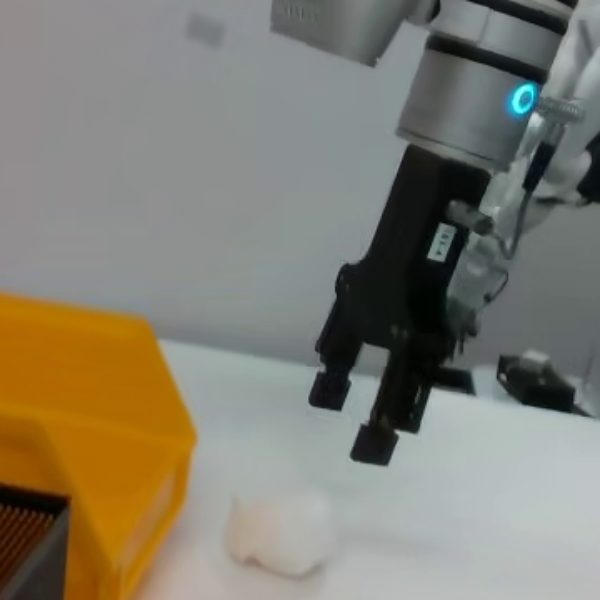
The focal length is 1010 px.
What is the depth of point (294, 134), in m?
0.83
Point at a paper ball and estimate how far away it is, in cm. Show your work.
Pixel: (282, 532)
Opposite edges: (225, 538), (336, 532)
Apparent size = √((336 − 225)² + (538 − 532)²) = 111 px
True size ≈ 6.0 cm
Distance = focal length × true size ÷ apparent size = 1010 × 6.0 ÷ 111 = 54.6 cm
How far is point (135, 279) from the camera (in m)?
0.88
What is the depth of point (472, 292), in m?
2.02
